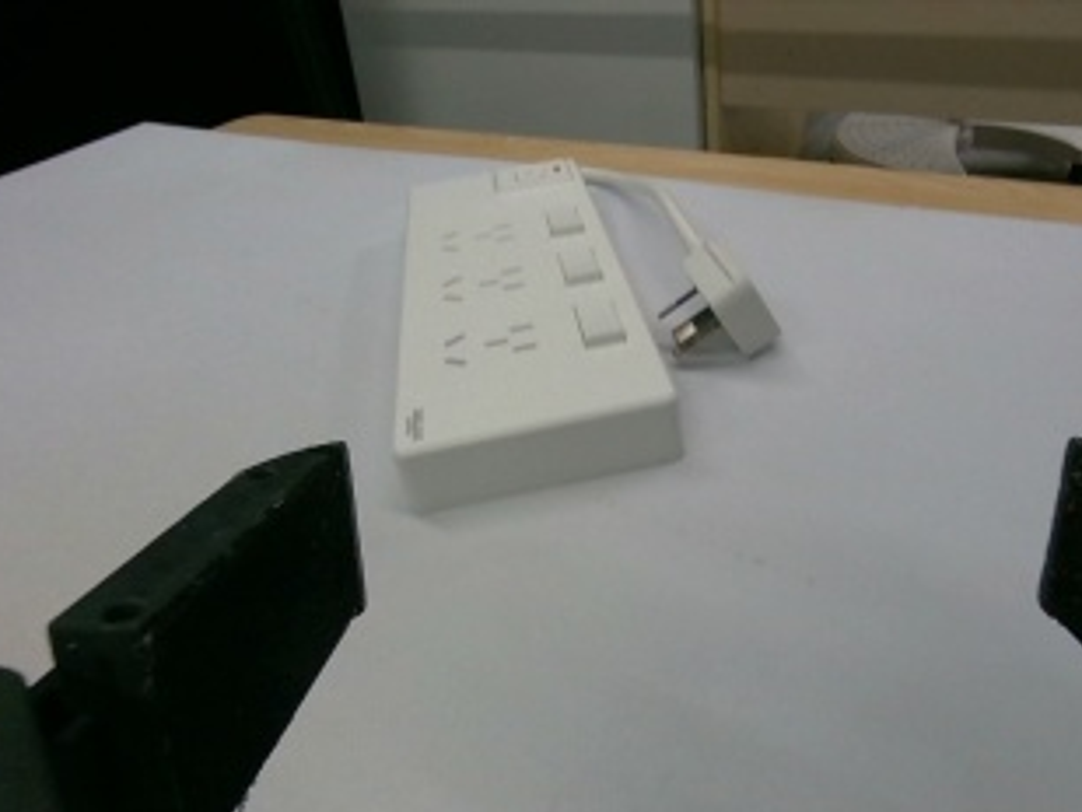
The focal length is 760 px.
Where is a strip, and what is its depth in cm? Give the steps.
Location: (526, 344)
Opposite edges: (399, 353), (639, 303)
Apparent size = √((639 - 399)² + (353 - 303)²) = 245 px
True size ≈ 8.4 cm
Distance from the camera = focal length · true size / apparent size = 760 · 8.4 / 245 = 26.1 cm
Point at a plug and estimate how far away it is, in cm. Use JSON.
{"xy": [730, 306], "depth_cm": 25.9}
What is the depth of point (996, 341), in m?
0.274
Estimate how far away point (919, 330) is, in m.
0.284
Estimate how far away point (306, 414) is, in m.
0.278
